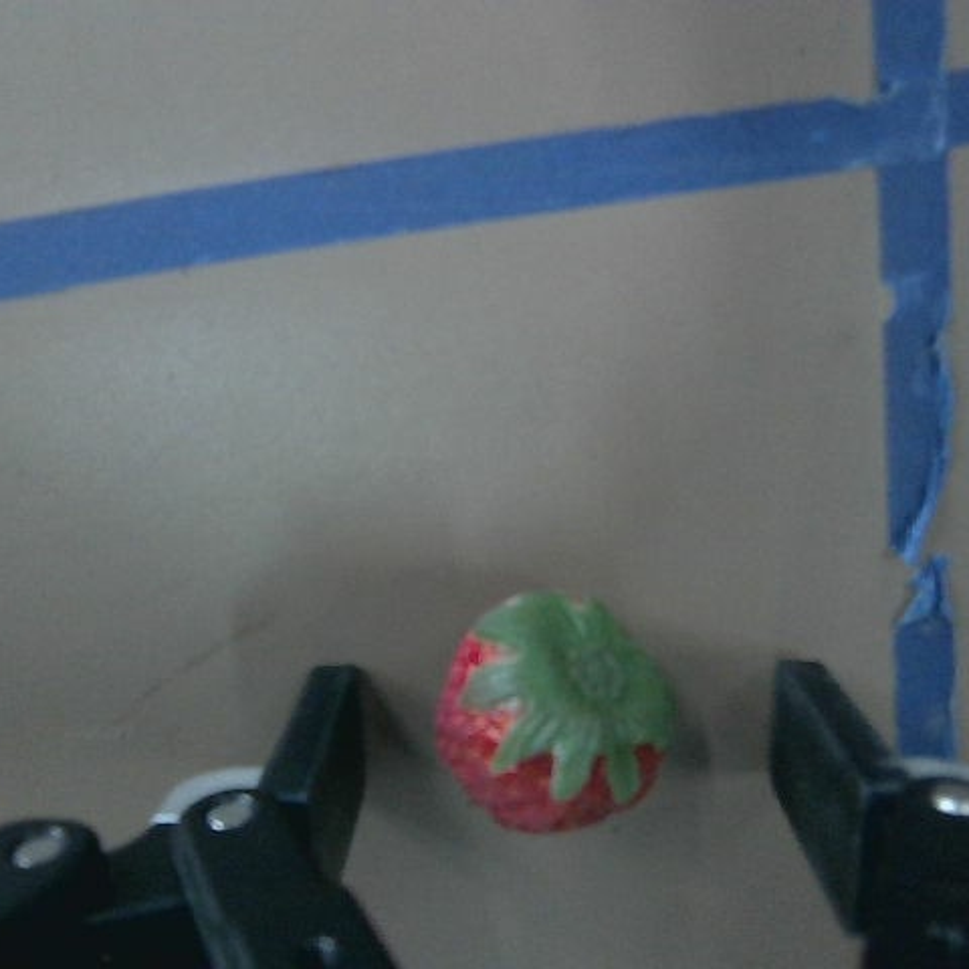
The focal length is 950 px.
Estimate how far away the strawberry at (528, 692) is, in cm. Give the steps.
True size ≈ 3.2 cm
Opposite edges: (473, 630), (629, 805)
Apparent size = √((629 - 473)² + (805 - 630)²) = 234 px
Depth = focal length · true size / apparent size = 950 · 3.2 / 234 = 13.0 cm
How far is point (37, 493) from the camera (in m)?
0.136
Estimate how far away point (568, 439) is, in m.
0.137
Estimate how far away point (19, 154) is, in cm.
12.4
